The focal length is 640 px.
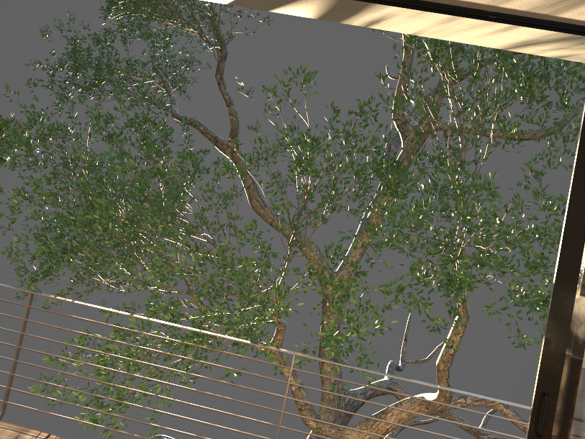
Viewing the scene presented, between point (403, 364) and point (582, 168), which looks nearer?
point (582, 168)

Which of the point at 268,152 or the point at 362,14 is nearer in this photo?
the point at 362,14

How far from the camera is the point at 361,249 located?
11754 mm

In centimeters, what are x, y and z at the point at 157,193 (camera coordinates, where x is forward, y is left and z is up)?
(778, 165, 32)

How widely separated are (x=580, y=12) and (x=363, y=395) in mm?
10228

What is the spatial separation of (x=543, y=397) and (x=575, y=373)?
0.15 meters

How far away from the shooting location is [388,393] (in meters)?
12.4

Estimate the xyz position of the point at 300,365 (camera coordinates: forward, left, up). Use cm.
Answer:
(652, -8, -149)

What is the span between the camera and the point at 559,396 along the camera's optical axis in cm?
247

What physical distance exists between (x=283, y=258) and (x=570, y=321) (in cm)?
583

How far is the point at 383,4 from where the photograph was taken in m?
2.77

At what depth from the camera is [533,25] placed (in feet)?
8.75

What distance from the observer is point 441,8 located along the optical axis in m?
2.71

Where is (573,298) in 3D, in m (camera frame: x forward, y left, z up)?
(2.48, -1.10, -0.31)

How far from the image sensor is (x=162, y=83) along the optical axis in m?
12.2

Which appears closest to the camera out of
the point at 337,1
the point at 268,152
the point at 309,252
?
the point at 337,1

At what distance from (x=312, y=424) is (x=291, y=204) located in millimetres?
4455

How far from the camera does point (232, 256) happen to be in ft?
21.1

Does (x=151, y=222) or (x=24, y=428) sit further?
(x=151, y=222)

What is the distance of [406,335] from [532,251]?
7.81m

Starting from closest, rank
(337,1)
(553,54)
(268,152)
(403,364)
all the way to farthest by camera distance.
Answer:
(337,1) < (553,54) < (268,152) < (403,364)

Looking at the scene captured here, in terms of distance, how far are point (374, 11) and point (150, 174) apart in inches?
187

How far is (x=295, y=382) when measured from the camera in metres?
9.81
